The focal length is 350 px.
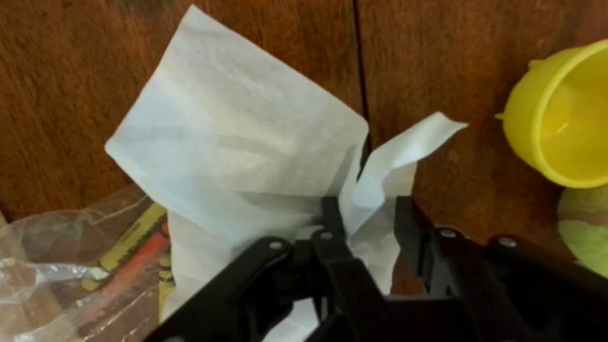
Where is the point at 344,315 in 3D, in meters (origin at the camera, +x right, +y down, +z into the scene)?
(0.009, 0.033, 0.081)

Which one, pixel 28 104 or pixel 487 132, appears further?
pixel 487 132

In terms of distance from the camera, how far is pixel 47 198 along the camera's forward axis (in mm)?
159

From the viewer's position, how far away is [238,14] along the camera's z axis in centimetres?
14.1

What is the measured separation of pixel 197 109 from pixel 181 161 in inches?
0.91

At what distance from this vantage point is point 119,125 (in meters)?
0.151

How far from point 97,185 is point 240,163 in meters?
0.068

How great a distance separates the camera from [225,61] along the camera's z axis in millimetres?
143

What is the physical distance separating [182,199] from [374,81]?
9.8cm

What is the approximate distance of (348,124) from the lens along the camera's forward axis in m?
0.156

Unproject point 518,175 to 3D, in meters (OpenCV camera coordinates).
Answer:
(0.111, 0.001, 0.182)

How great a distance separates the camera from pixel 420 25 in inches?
5.91

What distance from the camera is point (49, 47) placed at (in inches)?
5.41

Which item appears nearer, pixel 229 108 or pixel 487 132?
pixel 229 108

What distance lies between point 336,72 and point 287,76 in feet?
0.073

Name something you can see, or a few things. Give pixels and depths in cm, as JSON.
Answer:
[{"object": "towel", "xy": [228, 137], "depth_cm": 14.9}, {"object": "yellow cup", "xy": [570, 119], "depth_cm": 16.5}]

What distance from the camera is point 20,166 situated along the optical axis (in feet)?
0.501

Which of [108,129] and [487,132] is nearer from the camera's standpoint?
[108,129]
